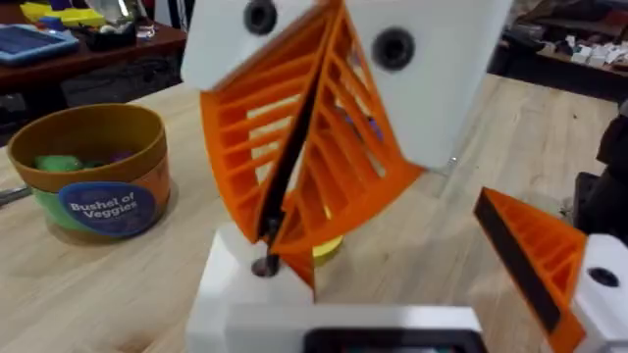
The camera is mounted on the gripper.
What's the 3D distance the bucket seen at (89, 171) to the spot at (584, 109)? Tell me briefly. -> My estimate is 34.4 inches.
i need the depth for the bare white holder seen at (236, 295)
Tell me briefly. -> Looks like 4.8 inches.
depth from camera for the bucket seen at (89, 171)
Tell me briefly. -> Somewhere near 12.3 inches.
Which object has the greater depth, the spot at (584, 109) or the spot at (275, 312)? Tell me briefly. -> The spot at (584, 109) is the more distant one.
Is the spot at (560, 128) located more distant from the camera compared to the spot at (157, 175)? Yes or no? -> yes
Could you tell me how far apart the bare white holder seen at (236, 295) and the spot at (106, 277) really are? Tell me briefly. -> Looks like 11.3 inches.
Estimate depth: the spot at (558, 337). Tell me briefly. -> Around 5.2 inches.
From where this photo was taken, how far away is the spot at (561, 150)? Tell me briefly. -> About 23.0 inches.
